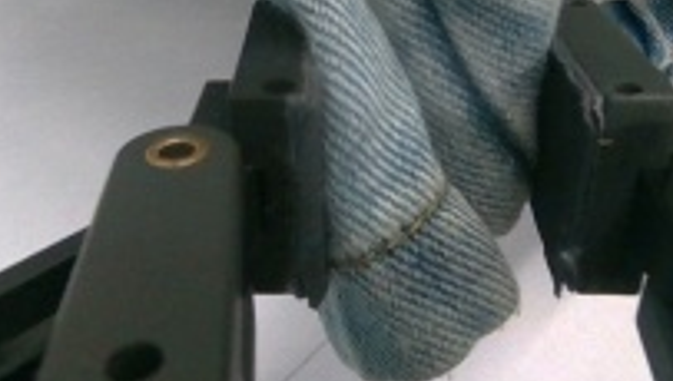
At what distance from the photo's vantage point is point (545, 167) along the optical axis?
0.10m

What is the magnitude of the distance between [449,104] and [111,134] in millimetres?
112

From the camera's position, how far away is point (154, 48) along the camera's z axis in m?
0.19

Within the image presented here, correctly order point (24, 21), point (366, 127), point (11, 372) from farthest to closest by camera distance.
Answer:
1. point (24, 21)
2. point (366, 127)
3. point (11, 372)

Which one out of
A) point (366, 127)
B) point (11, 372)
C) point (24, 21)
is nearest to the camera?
point (11, 372)

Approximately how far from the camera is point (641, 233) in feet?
0.29

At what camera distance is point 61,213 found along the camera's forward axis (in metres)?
0.18

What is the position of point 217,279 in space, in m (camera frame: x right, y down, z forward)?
(-0.010, 0.007, 0.063)

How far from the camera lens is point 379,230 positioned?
9.2cm

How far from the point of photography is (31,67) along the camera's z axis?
185mm

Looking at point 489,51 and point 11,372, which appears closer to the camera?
point 11,372

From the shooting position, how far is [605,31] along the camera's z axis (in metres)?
0.10

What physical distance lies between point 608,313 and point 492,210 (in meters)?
0.11

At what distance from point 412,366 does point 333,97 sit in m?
0.04

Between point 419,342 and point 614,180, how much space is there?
3.3cm

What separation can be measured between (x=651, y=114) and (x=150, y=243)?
5.7 centimetres

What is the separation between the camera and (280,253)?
90mm

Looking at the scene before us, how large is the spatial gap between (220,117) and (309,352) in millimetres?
99

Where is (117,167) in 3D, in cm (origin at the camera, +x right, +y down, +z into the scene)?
(-2.3, -0.3, 7.8)

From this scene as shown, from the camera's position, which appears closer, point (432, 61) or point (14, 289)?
point (14, 289)

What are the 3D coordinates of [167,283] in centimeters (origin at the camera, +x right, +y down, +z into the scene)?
(-1.4, 0.8, 6.3)

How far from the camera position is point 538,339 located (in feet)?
0.63

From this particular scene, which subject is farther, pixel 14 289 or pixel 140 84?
pixel 140 84
